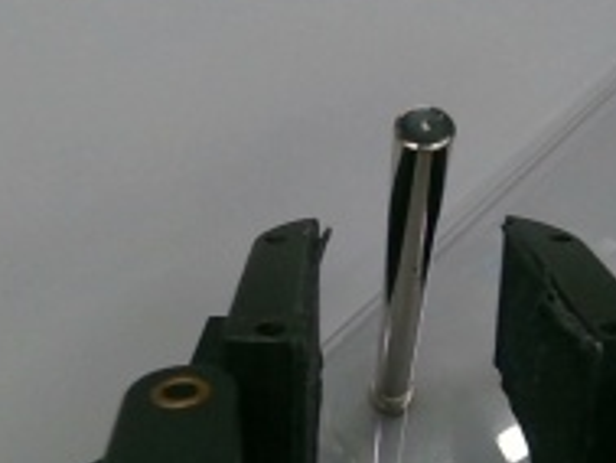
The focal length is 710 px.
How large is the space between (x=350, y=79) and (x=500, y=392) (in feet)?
0.281

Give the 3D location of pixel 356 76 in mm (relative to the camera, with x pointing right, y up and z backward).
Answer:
(12, 38, -175)

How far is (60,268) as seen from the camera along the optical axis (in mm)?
147

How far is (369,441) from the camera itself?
12.2 centimetres

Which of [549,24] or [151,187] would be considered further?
[549,24]

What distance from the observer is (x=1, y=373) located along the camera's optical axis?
0.134 meters

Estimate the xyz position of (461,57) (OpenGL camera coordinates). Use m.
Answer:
(0.039, 0.044, -0.177)

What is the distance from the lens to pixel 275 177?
0.517 ft

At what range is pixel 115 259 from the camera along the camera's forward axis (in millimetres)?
147

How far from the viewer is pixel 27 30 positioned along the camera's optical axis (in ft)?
0.629

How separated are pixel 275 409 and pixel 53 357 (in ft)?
0.251

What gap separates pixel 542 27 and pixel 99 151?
0.380 ft

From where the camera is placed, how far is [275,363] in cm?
7.3

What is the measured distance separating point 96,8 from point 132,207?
0.072 m

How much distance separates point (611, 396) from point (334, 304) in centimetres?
7.3

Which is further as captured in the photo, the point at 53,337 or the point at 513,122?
the point at 513,122

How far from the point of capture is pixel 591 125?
16.1 centimetres

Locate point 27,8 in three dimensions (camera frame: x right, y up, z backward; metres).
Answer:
(-0.076, 0.061, -0.197)

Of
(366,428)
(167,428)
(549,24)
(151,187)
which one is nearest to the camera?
(167,428)

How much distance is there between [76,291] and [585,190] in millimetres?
109

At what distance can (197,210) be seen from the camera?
0.504 feet

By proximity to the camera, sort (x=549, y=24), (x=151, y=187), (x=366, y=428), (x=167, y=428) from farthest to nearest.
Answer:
1. (x=549, y=24)
2. (x=151, y=187)
3. (x=366, y=428)
4. (x=167, y=428)
